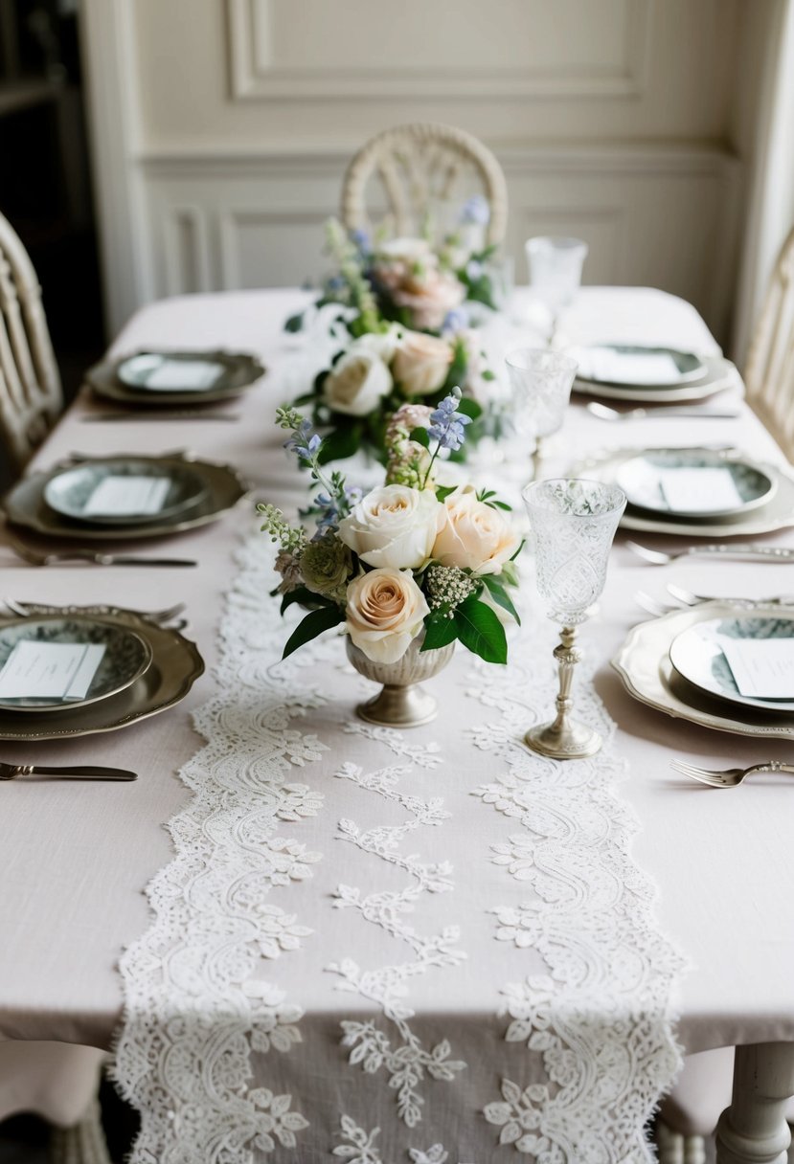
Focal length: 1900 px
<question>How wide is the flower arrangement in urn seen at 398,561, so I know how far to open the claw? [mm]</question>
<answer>approximately 226 mm</answer>
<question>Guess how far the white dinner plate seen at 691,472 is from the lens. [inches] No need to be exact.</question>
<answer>approximately 91 in</answer>
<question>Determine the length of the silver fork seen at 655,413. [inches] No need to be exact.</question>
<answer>approximately 8 in</answer>
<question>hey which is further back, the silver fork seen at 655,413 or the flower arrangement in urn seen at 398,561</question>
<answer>the silver fork</answer>
